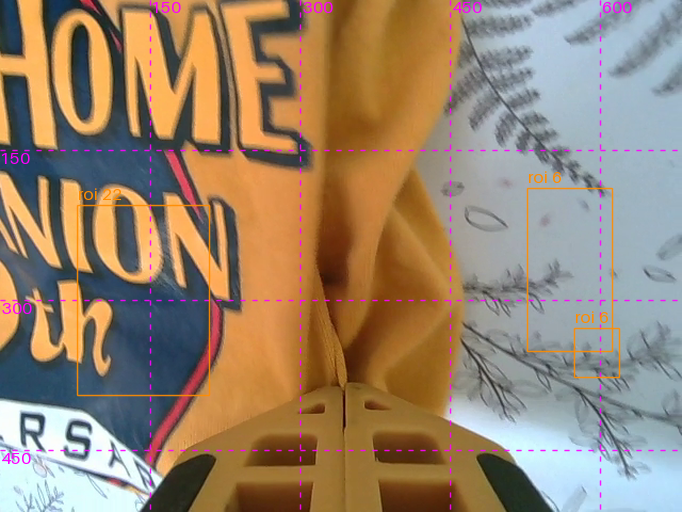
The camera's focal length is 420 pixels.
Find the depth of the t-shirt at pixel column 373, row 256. 8.7 cm
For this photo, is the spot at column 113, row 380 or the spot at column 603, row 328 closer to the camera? the spot at column 603, row 328
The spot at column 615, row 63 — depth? 7.4 cm
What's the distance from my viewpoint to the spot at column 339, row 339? 9.2 cm
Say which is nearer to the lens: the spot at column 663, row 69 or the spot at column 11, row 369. the spot at column 663, row 69
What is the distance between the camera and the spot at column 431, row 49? 7.9 cm
